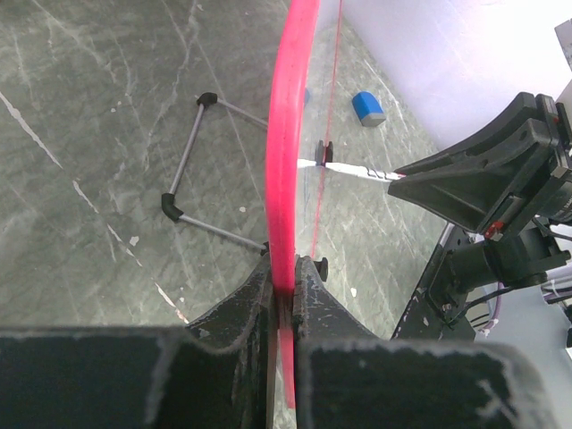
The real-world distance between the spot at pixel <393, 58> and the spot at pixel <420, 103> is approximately 10 centimeters.
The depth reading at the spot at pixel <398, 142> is 64 centimeters.
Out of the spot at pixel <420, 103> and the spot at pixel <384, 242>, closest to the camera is the spot at pixel <384, 242>.
